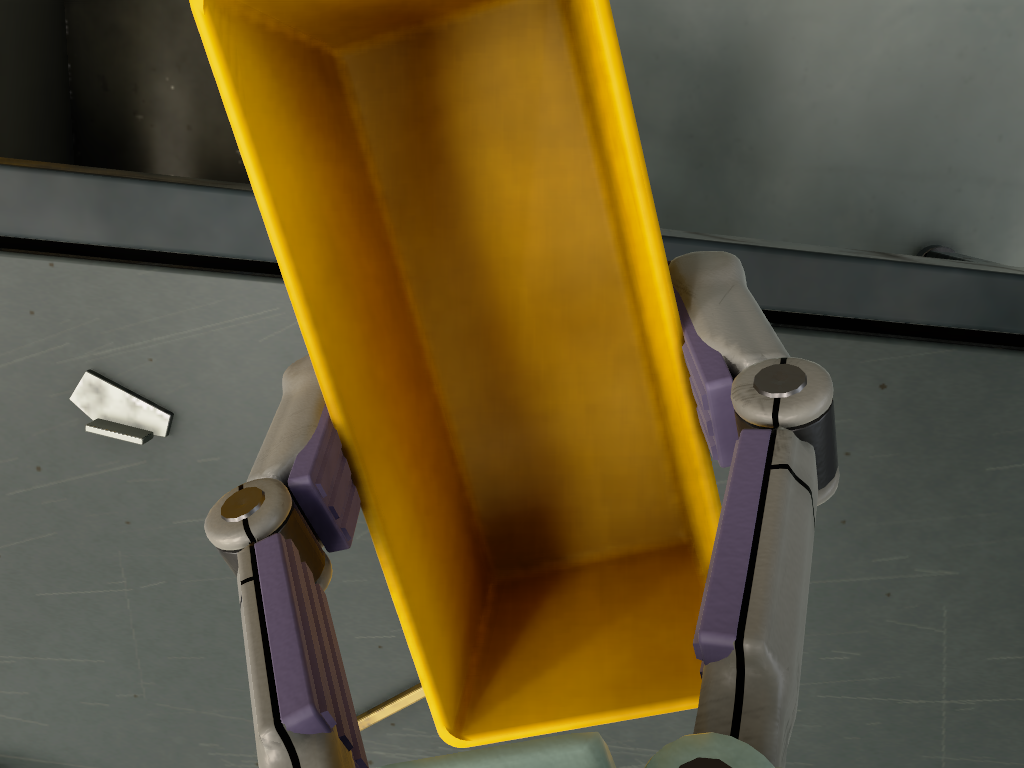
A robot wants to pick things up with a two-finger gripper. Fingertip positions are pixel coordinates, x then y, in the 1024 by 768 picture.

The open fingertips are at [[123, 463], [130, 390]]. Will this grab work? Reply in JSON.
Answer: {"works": true}

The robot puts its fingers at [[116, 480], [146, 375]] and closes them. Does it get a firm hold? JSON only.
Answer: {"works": true}

